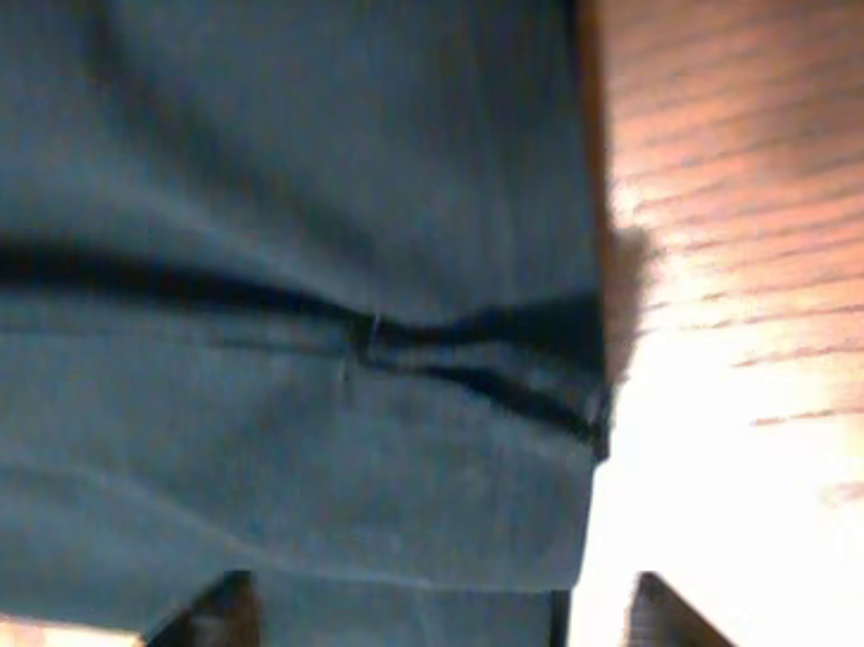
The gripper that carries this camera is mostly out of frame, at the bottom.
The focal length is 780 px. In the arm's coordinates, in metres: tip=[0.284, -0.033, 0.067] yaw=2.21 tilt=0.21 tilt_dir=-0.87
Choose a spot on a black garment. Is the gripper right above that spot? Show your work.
Black garment: pixel (148, 289)
Going straight down, the gripper lands at: (514, 391)
Error right in the image ≈ -0.083 m
Error up in the image ≈ 0.011 m
Image right, in the arm's axes = (cos(yaw), sin(yaw)) = (cos(2.21), sin(2.21)) = (-0.597, 0.803)
Image up, in the arm's axes = (-sin(yaw), cos(yaw)) = (-0.803, -0.597)
Move = error right × image right + error up × image up = -0.083 × (-0.597, 0.803) + 0.011 × (-0.803, -0.597) = (0.041, -0.073) m
Target = tip + move = (0.284, -0.033) + (0.041, -0.073) = (0.325, -0.106) m
Distance to move = √(0.041² + (-0.073)²) = 0.084 m
Lined up (within 0.02 m)? 0.084 ≥ 0.02, so no
